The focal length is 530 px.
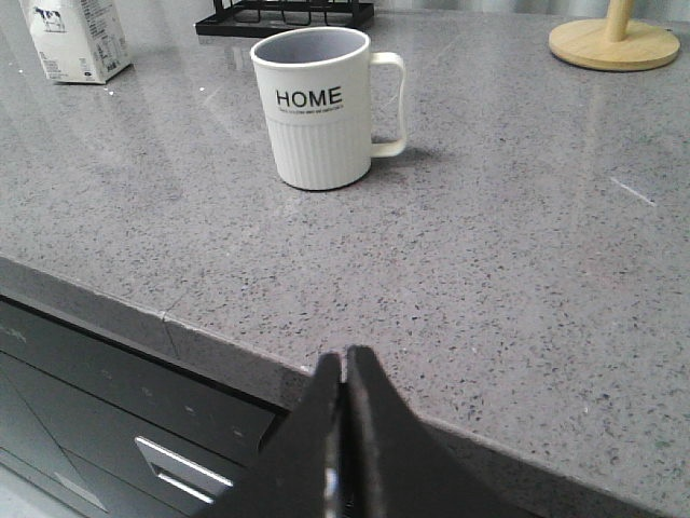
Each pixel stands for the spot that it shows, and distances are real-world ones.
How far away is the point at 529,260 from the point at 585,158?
13.2 cm

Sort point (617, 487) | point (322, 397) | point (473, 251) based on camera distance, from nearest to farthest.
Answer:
point (322, 397)
point (617, 487)
point (473, 251)

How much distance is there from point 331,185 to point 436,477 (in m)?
0.324

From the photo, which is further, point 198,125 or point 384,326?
point 198,125

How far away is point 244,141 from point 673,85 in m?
0.381

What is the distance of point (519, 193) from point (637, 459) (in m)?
0.194

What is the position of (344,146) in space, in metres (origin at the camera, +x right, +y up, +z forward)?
(-0.003, 0.070, 0.363)

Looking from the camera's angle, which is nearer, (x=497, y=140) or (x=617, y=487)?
(x=617, y=487)

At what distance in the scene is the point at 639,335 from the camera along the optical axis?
0.253 metres

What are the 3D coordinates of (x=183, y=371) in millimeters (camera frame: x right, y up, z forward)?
(-109, -81, 349)

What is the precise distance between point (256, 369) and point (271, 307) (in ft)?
0.117

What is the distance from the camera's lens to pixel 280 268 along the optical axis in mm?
320

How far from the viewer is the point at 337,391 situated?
0.094 metres

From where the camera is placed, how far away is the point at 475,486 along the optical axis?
6.6 cm

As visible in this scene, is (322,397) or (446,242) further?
(446,242)

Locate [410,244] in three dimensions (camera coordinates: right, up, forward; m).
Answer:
(0.038, 0.002, 0.325)

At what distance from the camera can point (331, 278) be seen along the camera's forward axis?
306 mm

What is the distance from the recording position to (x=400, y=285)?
0.296 m

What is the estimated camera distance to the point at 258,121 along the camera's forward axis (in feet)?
1.647

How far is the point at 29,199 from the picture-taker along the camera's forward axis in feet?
1.409

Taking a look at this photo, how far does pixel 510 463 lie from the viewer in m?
0.214

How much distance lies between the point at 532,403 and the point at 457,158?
0.734 ft

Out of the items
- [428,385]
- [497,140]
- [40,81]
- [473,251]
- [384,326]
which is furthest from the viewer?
[40,81]
